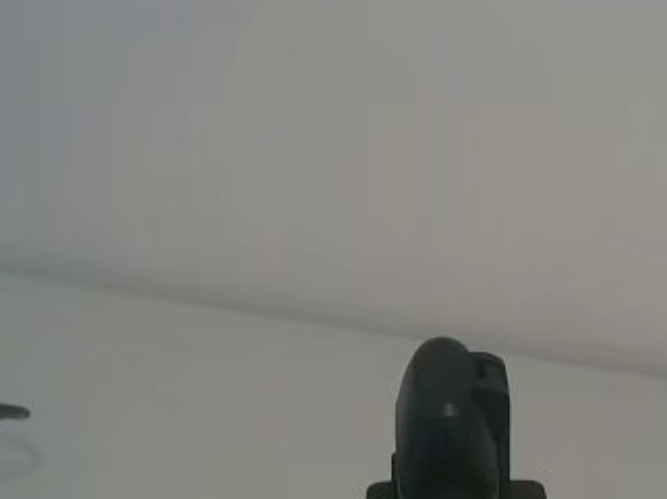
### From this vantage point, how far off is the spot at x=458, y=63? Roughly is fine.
around 60 cm

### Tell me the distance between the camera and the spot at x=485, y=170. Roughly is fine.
around 62 cm

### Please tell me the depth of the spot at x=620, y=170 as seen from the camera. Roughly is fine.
around 58 cm

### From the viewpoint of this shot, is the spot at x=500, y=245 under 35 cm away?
no

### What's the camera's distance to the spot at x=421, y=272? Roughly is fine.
around 67 cm

